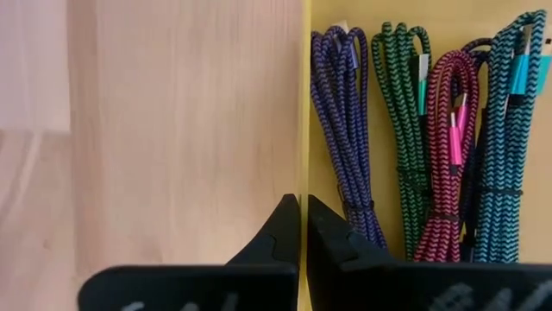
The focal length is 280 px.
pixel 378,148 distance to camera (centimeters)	13.4
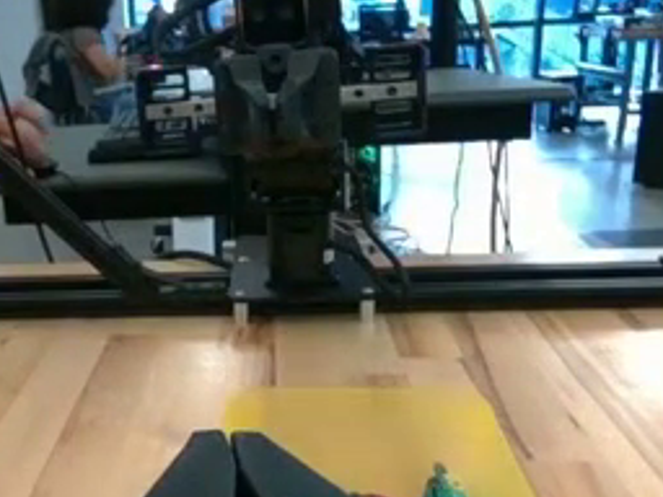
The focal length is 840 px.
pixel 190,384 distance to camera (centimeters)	58.9
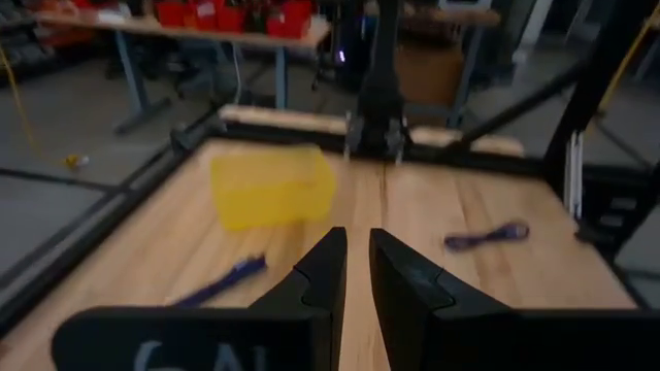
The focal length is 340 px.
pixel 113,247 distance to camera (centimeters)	45.6
